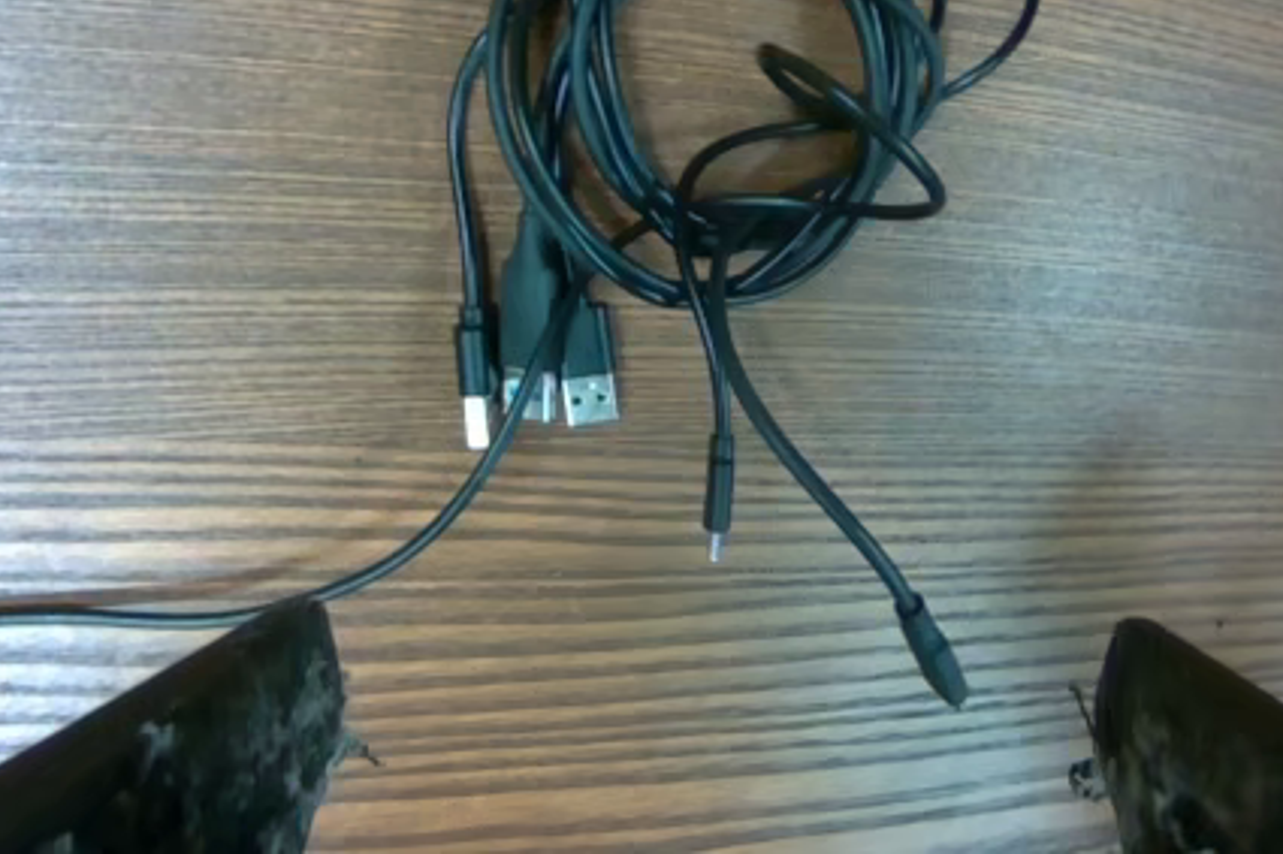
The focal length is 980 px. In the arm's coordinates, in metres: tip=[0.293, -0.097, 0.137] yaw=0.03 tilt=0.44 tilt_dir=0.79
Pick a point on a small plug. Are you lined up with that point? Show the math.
Small plug: at (587, 369)
Where the gripper would land: (536, 370)
Offset right in the image: about 0.013 m
Offset up in the image: about -0.002 m
Image right, in the arm's axes = (cos(yaw), sin(yaw)) = (cos(0.03), sin(0.03)) = (1.000, 0.030)
Image up, in the arm's axes = (-sin(yaw), cos(yaw)) = (-0.030, 1.000)
Move = offset right * image right + offset up * image up = 0.013 * (1.000, 0.030) + (-0.002) * (-0.030, 1.000) = (0.013, -0.002) m
Target = tip + move = (0.293, -0.097) + (0.013, -0.002) = (0.306, -0.099) m
Distance to move = sqrt(0.013^2 + (-0.002)^2) = 0.013 m
Lined up (within 0.02 m)? 0.013 < 0.02, so yes
